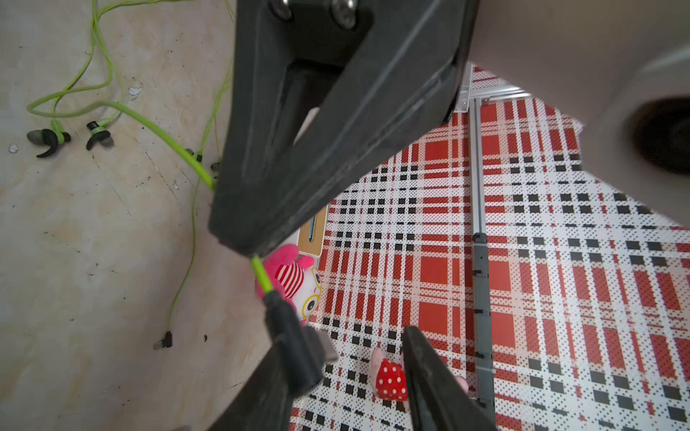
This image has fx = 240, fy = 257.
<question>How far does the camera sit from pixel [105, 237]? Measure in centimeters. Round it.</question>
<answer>28cm.</answer>
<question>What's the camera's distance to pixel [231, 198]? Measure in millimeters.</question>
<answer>That's 73mm.</answer>
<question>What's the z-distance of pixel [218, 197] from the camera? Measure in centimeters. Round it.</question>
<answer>Around 7cm.</answer>
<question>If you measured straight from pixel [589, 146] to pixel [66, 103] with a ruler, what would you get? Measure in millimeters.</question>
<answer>Approximately 411mm.</answer>
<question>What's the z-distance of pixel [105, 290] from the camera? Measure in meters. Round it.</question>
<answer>Depth: 0.28m.</answer>
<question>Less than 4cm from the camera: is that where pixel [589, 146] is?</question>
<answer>No</answer>
